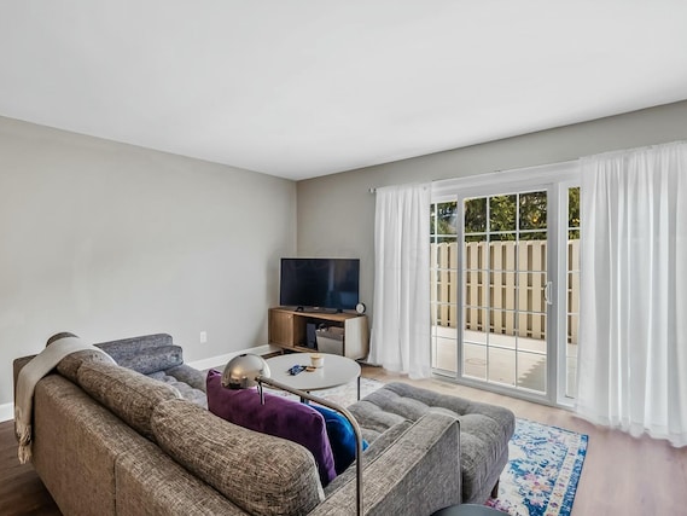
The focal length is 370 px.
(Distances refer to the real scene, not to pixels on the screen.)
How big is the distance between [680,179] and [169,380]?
3.88m

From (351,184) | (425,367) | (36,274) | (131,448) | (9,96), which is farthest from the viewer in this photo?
(351,184)

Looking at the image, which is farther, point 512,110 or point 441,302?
point 441,302

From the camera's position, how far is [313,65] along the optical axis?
2.14 m

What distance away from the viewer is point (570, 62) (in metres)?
2.08

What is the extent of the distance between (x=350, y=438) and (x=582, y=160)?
9.44 feet

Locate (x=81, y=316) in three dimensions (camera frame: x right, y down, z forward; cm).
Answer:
(-238, 53, 333)

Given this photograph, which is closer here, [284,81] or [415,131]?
[284,81]

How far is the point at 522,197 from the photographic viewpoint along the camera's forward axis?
11.1 feet

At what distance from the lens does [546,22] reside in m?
1.75

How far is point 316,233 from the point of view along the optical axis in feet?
16.4

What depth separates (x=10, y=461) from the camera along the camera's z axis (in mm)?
2387

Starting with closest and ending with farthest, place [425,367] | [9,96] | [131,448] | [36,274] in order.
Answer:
[131,448] < [9,96] < [36,274] < [425,367]

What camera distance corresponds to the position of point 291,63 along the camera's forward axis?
6.94 ft

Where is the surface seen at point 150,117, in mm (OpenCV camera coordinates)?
(-1551, -1126, 2946)

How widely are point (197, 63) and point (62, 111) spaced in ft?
4.87

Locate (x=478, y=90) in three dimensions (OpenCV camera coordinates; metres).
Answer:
(0.90, -1.12, 2.42)

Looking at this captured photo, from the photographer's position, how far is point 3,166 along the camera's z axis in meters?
2.93

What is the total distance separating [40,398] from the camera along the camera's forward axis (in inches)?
68.0

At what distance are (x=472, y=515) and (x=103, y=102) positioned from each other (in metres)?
3.23

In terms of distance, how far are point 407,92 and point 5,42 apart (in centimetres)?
228

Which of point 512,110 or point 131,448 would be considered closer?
point 131,448

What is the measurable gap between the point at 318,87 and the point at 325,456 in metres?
2.15
